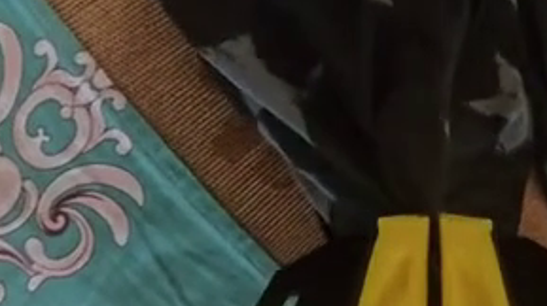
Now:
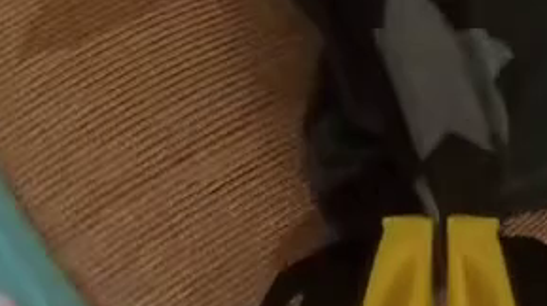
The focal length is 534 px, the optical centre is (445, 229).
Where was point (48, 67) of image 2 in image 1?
out of view
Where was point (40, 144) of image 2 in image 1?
out of view
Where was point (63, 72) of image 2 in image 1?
out of view
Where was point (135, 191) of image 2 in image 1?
out of view
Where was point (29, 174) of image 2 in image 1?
out of view
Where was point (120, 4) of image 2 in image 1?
out of view
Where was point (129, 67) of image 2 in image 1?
out of view
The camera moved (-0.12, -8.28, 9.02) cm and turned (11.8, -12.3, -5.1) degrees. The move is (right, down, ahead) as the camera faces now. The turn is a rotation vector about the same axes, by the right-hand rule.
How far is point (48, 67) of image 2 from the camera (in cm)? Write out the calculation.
Same point in image 1: out of view, so can't triangulate
Depth ≈ 13.8 cm
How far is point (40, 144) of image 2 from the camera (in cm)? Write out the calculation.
Same point in image 1: out of view, so can't triangulate
Depth ≈ 13.8 cm
